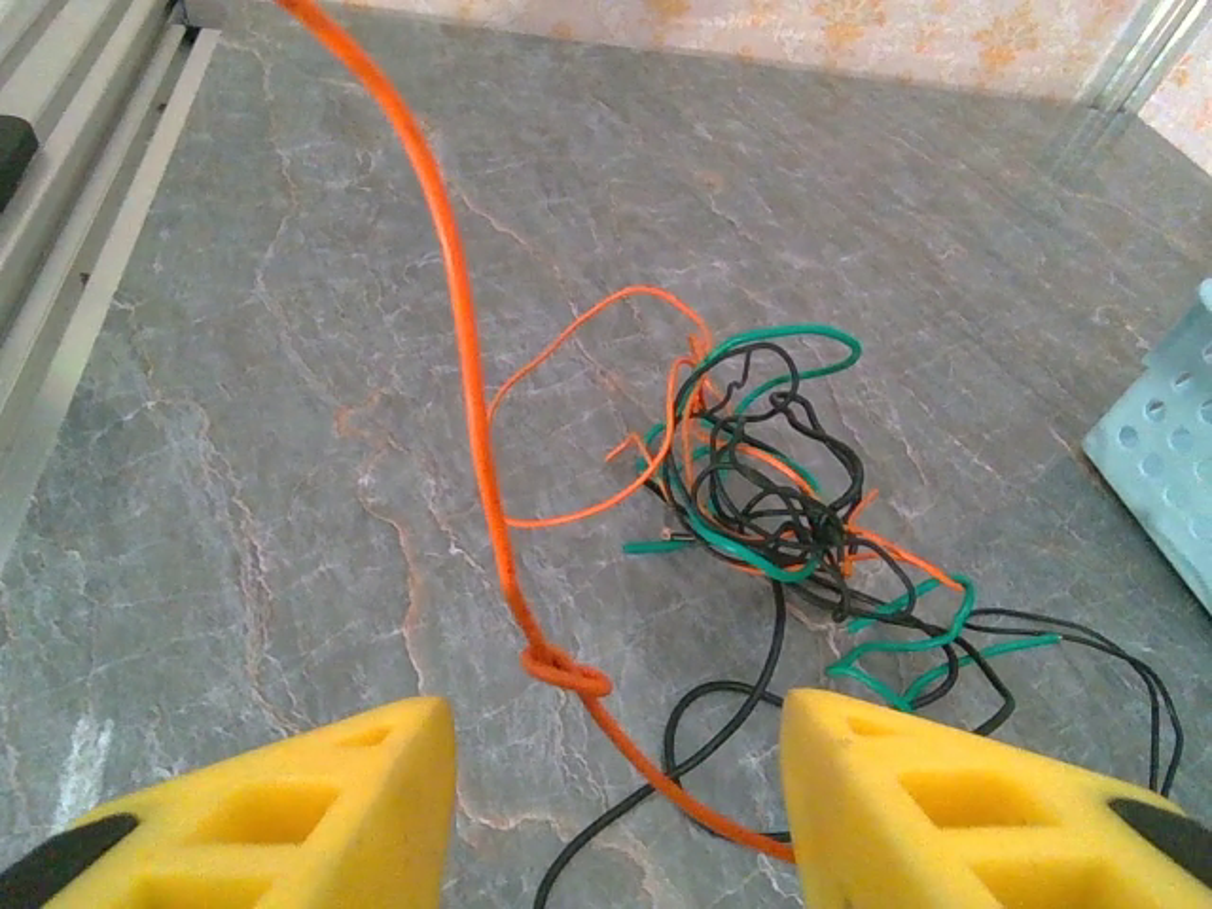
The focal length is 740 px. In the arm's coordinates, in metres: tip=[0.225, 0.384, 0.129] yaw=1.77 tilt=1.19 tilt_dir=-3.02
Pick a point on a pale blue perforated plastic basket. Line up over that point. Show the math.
Pale blue perforated plastic basket: pixel (1150, 445)
Where the gripper would land: (521, 903)
Gap right in the picture ≈ 0.226 m
Gap up in the picture ≈ 0.154 m
Picture right, in the arm's axes = (cos(yaw), sin(yaw)) = (cos(1.77), sin(1.77)) = (-0.198, 0.980)
Picture up, in the arm's axes = (-sin(yaw), cos(yaw)) = (-0.980, -0.198)
Move = gap right · picture right + gap up · picture up = 0.226 · (-0.198, 0.980) + 0.154 · (-0.980, -0.198) = (-0.196, 0.191) m
Target = tip + move = (0.225, 0.384) + (-0.196, 0.191) = (0.029, 0.575) m
Distance to move = √((-0.196)² + 0.191²) = 0.274 m
Lined up before moving (within 0.02 m)? 0.274 ≥ 0.02, so no
